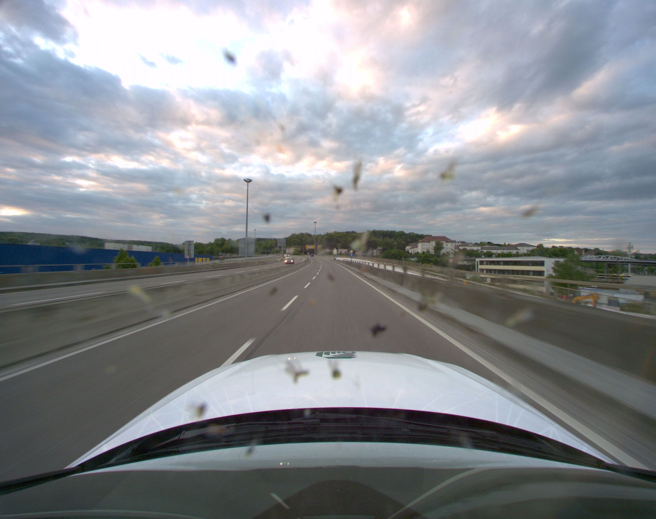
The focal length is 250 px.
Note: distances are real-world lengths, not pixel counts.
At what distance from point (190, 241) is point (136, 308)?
5020 centimetres

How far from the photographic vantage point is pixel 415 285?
10.1 meters

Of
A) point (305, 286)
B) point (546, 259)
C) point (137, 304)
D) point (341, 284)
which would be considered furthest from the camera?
point (546, 259)

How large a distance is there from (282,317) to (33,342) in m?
4.54

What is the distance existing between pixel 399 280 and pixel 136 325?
34.3 ft

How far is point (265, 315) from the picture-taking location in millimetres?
6762

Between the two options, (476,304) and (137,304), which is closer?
(476,304)

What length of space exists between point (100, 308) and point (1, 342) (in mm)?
1810

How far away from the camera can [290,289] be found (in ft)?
41.5

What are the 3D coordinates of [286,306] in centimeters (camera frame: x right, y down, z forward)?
(-153, 157, 815)

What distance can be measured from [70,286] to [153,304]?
10.5 meters

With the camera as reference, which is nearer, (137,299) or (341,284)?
(137,299)

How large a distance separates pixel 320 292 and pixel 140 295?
21.6ft

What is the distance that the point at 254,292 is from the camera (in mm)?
11570

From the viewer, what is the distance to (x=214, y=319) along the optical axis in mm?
6423

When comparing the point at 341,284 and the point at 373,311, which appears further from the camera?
the point at 341,284

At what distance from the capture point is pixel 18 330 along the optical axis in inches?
171

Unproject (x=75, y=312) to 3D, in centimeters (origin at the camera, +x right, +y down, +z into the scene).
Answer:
(-557, 117, 531)

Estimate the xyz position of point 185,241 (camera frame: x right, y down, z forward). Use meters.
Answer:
(-31.07, -3.37, 51.68)

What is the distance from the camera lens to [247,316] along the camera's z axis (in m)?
6.66

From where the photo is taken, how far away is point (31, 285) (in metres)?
12.0

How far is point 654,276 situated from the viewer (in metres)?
77.6

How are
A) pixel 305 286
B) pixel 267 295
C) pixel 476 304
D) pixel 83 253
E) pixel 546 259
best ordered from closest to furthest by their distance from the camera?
pixel 476 304 → pixel 267 295 → pixel 305 286 → pixel 83 253 → pixel 546 259
